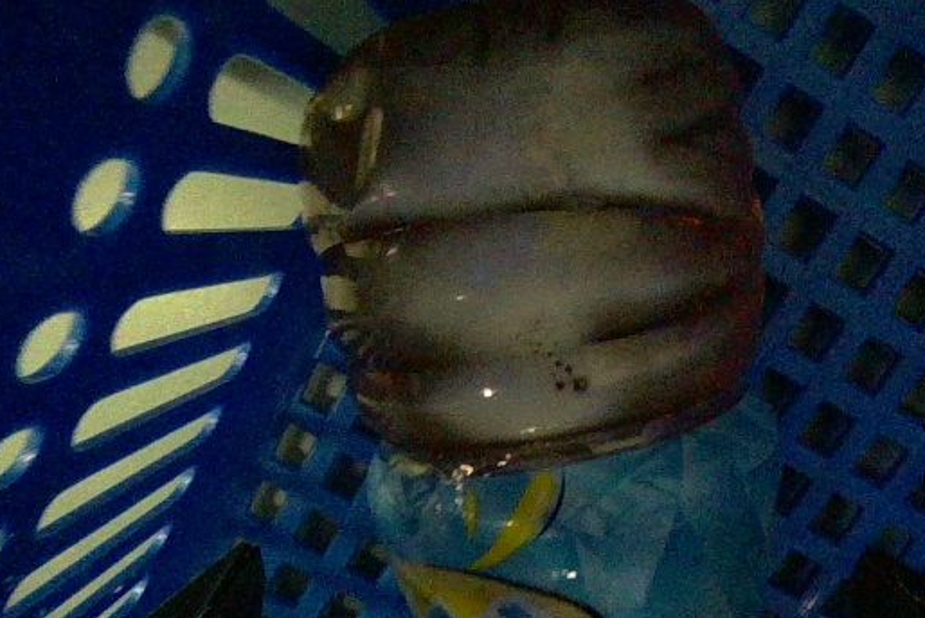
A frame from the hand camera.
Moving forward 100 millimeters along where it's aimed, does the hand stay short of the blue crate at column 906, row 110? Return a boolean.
False
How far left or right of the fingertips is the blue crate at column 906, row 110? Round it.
That's 7 centimeters right.
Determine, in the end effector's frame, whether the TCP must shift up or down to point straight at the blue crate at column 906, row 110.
Shift up.
